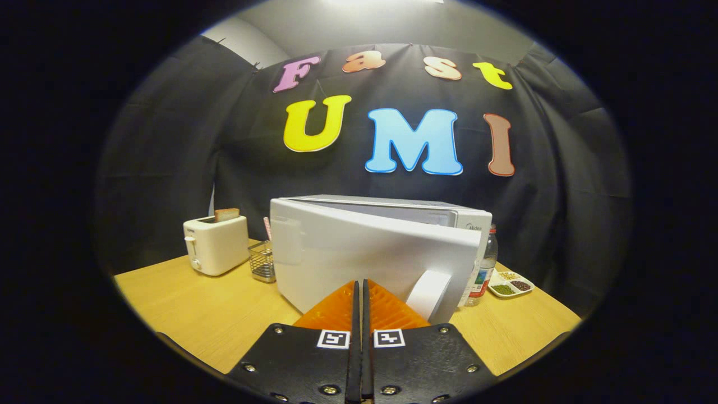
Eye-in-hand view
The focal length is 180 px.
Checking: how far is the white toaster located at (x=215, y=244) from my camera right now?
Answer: 35 centimeters.
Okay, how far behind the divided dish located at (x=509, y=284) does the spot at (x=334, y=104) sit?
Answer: 31 centimeters.
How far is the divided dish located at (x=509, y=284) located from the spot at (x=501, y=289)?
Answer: 4 centimeters.
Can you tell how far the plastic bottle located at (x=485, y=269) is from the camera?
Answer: 29 centimeters.
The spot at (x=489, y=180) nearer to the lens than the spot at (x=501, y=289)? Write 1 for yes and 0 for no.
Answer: 0
